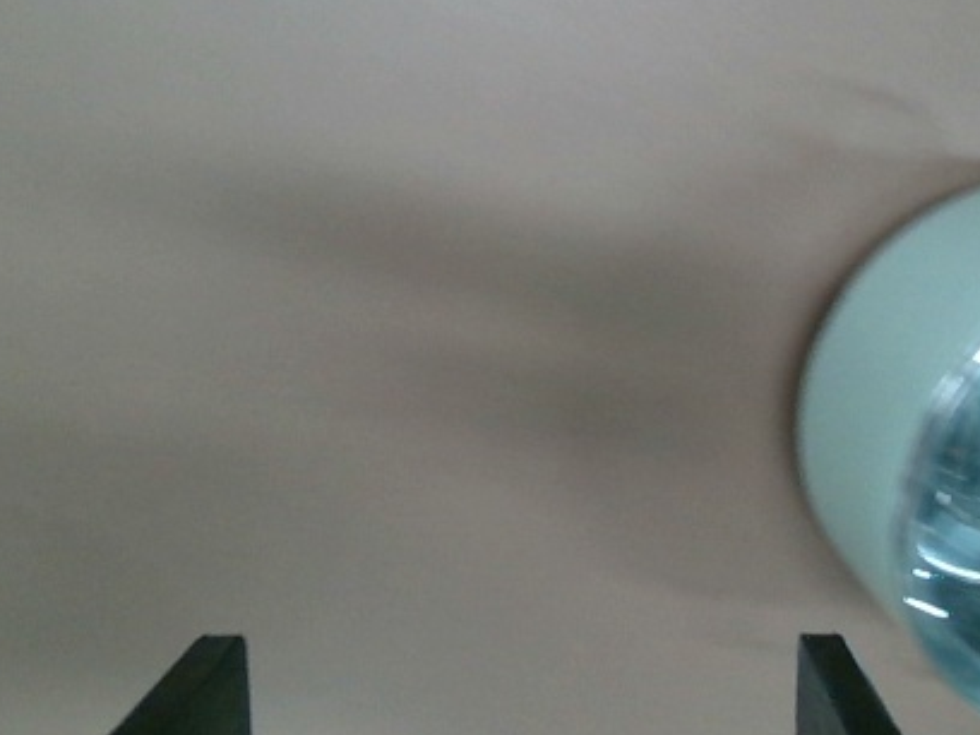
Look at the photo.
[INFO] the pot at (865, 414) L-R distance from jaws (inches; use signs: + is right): +5.3
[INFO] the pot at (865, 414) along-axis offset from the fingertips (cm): 24.9
